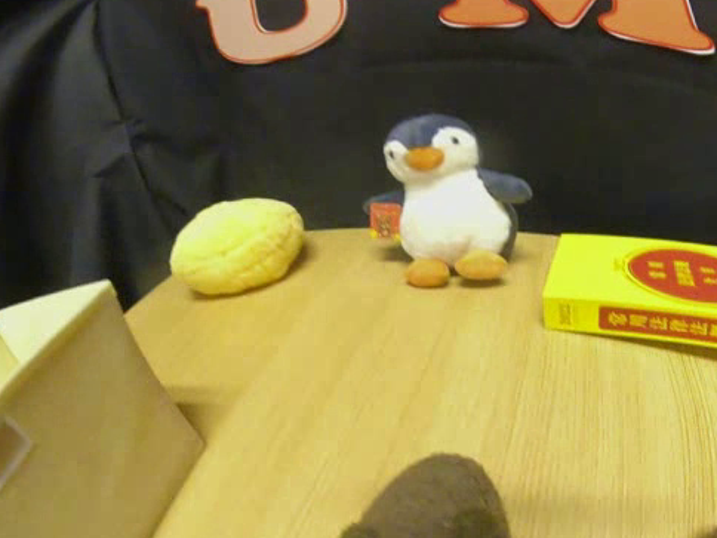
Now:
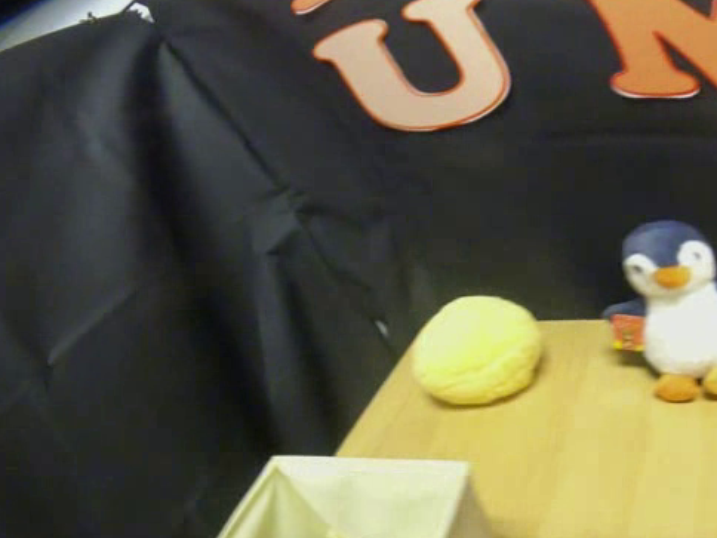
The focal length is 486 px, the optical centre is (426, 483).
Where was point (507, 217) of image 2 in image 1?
[315, 131]
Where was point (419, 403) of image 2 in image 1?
[178, 297]
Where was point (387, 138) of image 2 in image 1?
[231, 72]
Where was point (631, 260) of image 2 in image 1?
[388, 146]
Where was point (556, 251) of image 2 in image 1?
[361, 169]
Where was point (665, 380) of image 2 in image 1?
[415, 264]
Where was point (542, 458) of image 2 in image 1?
[266, 340]
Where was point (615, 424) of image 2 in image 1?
[352, 307]
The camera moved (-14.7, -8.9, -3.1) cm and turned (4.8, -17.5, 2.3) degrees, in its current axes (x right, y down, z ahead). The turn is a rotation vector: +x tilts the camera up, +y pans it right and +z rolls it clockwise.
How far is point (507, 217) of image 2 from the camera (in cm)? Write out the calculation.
Same point in image 1: (315, 131)
Lens distortion: too large to triangulate
Depth: about 67.1 cm
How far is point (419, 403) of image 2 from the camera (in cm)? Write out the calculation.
Same point in image 1: (178, 297)
Lens distortion: too large to triangulate
Depth: about 67.7 cm
